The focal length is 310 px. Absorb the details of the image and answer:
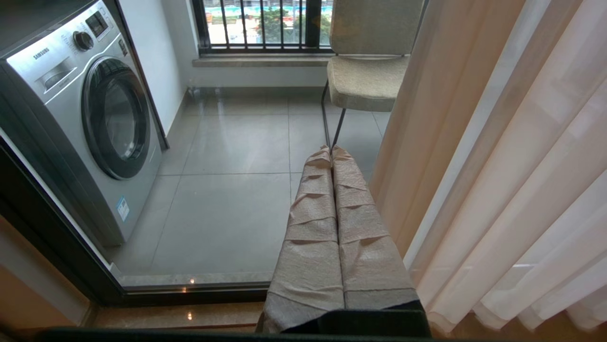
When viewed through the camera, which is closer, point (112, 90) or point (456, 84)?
point (456, 84)

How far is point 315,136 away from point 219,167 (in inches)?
22.63

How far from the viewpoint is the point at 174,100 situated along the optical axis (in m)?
1.799

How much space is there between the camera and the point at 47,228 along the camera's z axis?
0.774 meters

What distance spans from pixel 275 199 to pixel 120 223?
649 mm

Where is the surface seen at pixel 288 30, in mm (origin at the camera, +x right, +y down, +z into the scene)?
(-117, -904, 1917)

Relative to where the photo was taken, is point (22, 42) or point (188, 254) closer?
point (22, 42)

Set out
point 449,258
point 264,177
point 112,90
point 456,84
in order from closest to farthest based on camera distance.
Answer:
point 456,84
point 449,258
point 112,90
point 264,177

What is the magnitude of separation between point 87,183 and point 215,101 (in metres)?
1.128

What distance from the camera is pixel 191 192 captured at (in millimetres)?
1499

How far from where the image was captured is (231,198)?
147.8cm

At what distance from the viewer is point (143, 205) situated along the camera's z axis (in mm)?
1397

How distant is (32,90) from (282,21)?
1.421 metres

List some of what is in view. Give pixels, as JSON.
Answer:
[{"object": "pleated curtain", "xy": [498, 156]}]

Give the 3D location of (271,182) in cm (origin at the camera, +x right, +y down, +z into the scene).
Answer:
(-17.9, 4.0, 155.0)

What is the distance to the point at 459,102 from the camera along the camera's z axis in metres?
0.428

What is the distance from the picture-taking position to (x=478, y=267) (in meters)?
0.751

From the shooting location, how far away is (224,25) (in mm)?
1866
